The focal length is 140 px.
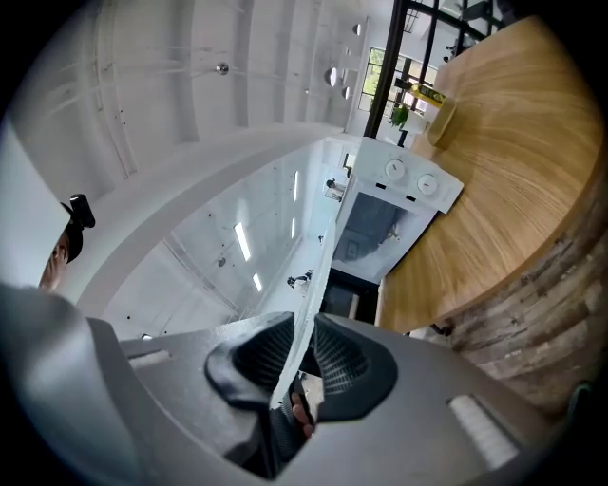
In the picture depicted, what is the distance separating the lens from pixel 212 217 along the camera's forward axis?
282.8 cm

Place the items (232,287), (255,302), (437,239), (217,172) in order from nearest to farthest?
(437,239) < (217,172) < (232,287) < (255,302)

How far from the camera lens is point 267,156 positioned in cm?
187.3

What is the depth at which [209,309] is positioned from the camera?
3.311 m

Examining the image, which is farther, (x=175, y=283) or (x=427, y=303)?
(x=175, y=283)

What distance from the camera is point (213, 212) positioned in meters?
2.816

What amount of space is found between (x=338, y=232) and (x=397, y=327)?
0.342 m

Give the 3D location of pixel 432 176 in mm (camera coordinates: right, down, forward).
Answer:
(273, -142, 229)

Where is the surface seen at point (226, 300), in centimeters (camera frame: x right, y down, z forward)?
(-237.0, 176.0, 387.0)

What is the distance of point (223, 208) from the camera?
9.927ft

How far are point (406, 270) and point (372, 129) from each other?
0.887 metres

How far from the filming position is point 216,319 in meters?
3.604

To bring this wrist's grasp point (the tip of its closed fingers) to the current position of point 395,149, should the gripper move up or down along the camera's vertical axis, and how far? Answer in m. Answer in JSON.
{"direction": "up", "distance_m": 0.246}

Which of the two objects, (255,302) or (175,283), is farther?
(255,302)

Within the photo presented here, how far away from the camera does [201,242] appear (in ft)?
8.981

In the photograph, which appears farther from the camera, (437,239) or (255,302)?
(255,302)

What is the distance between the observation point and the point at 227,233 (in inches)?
130.61

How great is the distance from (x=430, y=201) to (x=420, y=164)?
0.095m

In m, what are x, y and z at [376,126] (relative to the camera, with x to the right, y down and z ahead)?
(0.462, -0.747, 0.718)

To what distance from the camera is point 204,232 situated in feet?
9.014

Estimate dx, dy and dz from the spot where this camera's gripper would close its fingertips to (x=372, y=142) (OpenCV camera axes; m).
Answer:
(0.148, -0.260, 0.139)

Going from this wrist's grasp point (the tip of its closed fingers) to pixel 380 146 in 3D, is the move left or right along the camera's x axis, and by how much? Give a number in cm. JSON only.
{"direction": "right", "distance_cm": 16.4}

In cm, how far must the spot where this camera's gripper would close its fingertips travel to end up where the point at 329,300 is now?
43.2

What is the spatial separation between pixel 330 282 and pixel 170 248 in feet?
9.872

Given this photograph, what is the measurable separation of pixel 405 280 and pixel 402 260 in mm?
87

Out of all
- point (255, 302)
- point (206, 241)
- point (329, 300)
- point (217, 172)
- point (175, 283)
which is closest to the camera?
point (329, 300)

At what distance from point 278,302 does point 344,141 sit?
6377mm
